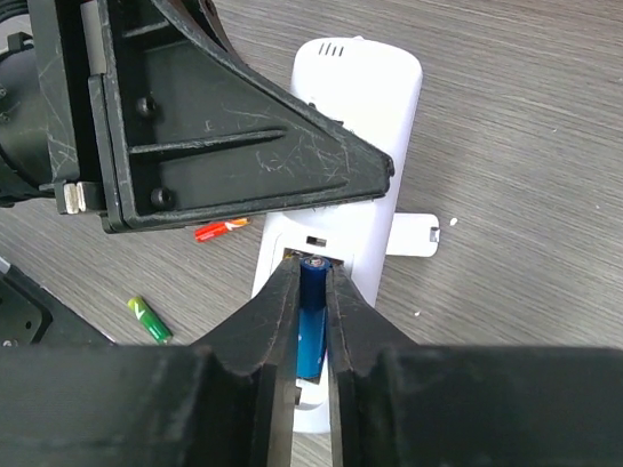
1. What's the range from the camera to the point at (10, 175)? I need it in centimeters.
16.7 centimeters or so.
2. Could you work out the distance between the point at (332, 133) and the point at (581, 87)? I need it in centimeters.
Best guess: 21.7 centimeters.
3. Quick one: depth of the point at (207, 2)? I need it in centimeters.
I'd say 18.8 centimeters.
4. Estimate depth: the point at (391, 11). I need it in centimeters.
Roughly 32.0 centimeters from the viewpoint.
5. Is the camera closer to the point at (332, 133) than to the point at (311, 1)? True or false?
true
6. How far away does the point at (388, 101) sit from the point where this was shot? I need it in centimeters.
14.5 centimeters from the camera.
7. I want to know how far the point at (581, 87) is from the camera. I need it in centimeters.
27.0 centimeters or so.
8. Quick check: how far is the point at (311, 1) from the point at (391, 11)? I need it in centimeters.
Best guess: 6.6 centimeters.
